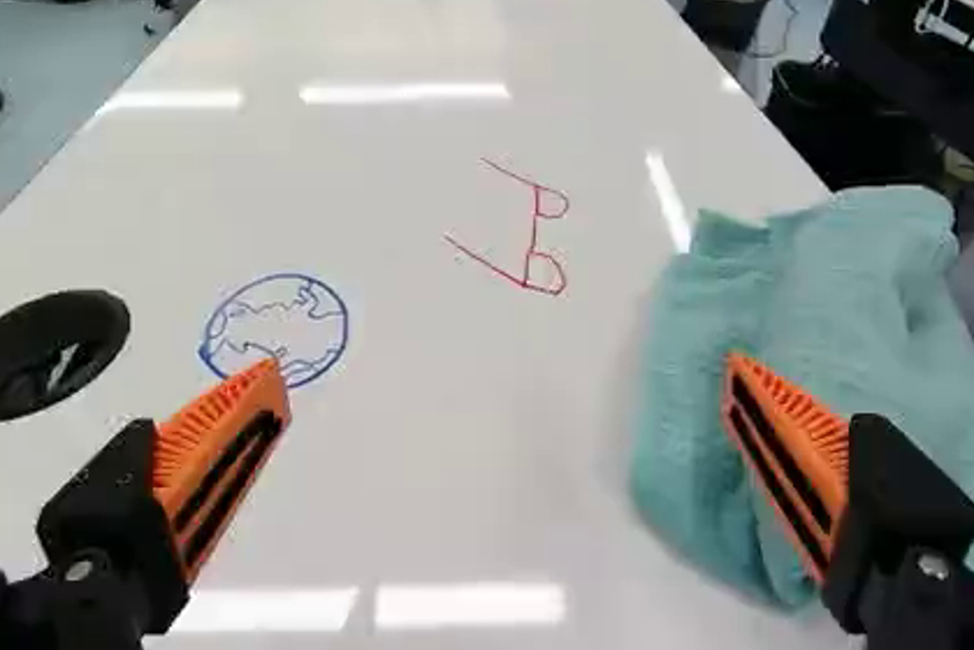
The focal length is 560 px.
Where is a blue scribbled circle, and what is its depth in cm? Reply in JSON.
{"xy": [288, 319], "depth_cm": 31.8}
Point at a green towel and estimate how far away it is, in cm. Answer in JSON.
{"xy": [836, 295], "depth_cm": 25.0}
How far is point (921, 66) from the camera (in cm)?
81.8
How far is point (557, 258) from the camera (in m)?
0.36
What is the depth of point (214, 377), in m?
0.29
